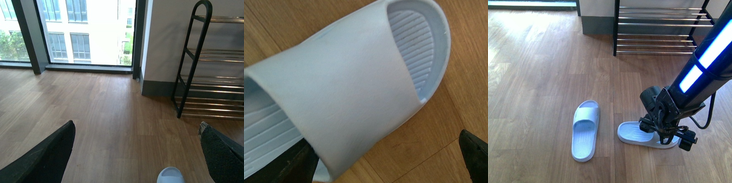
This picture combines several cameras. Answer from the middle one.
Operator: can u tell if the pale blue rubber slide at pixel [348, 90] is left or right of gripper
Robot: Left.
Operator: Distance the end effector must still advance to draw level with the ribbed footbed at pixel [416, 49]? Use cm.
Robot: About 6.0 cm.
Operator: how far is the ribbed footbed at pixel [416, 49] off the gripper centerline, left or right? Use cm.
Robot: Right: 2.4 cm.
